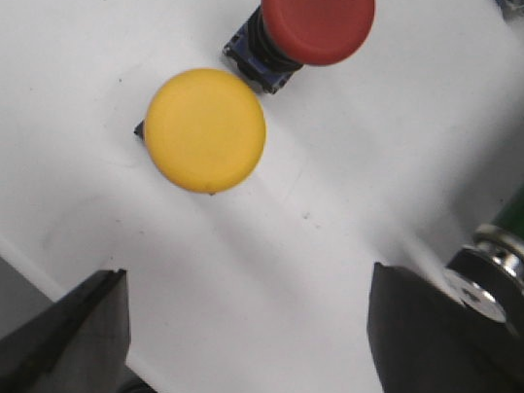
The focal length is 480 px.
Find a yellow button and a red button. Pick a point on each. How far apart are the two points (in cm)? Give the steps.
Yellow button: at (203, 123), depth: about 14.7 cm
Red button: at (318, 18), depth: about 15.2 cm
Offset in the image plane: about 4.9 cm
Depth offset = 15.2 - 14.7 = 0.5 cm
Straight-line distance = sqrt(offset in the image plane^2 + depth offset^2) = sqrt(4.9^2 + 0.5^2) = 4.9 cm
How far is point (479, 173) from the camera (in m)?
0.255
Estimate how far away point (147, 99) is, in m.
0.217
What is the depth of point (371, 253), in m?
0.243
